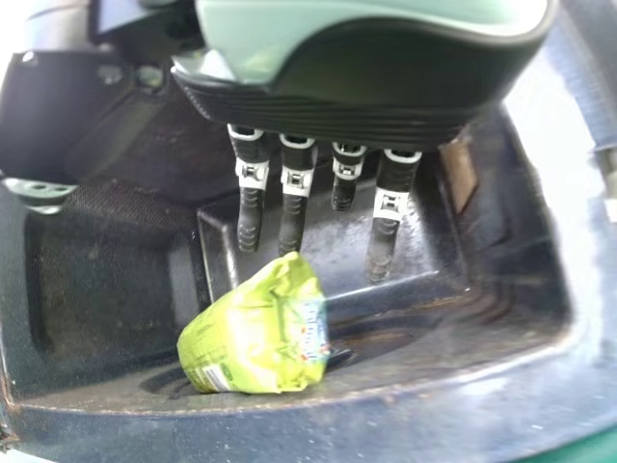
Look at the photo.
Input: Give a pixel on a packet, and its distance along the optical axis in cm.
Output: column 261, row 333, 13.7 centimetres
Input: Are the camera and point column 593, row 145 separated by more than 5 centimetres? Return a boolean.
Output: True
